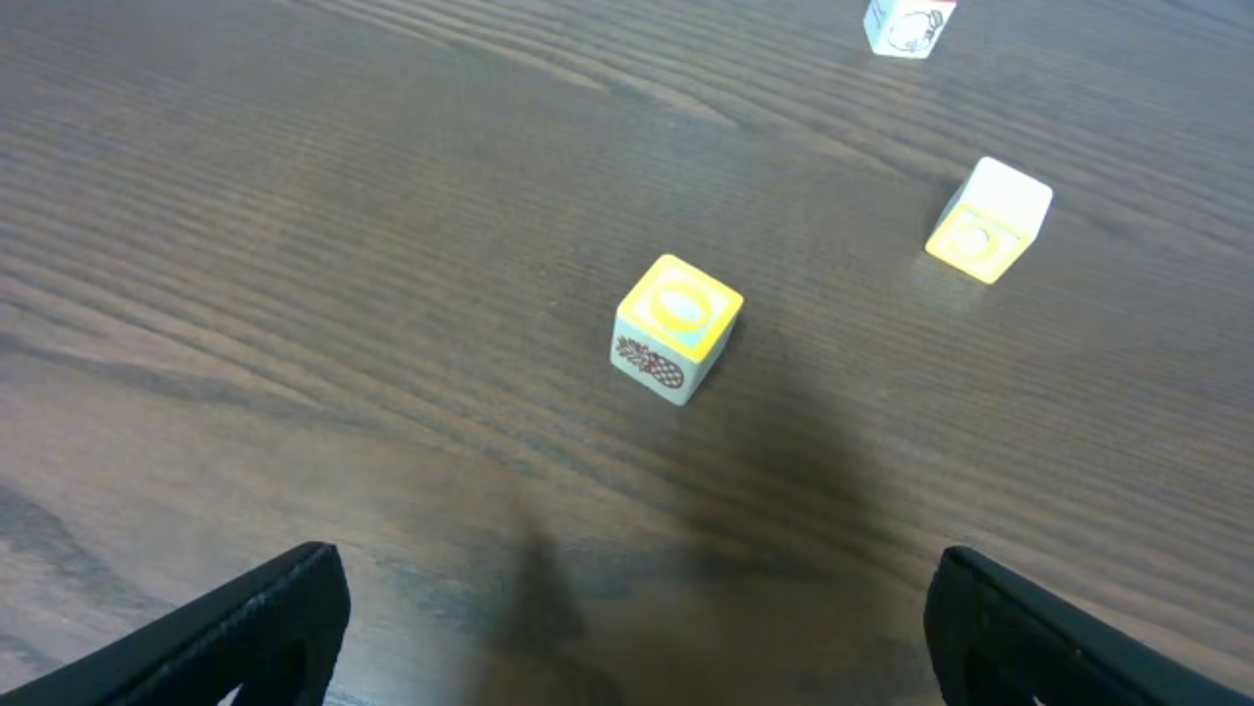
**For my lab report, what is the width of the yellow block @ 680,304 in m? Roughly is fine. Just the number.**
0.03

**What is the depth value of the yellow block @ 680,304 in m? Roughly is fine. Just the number.**
0.19

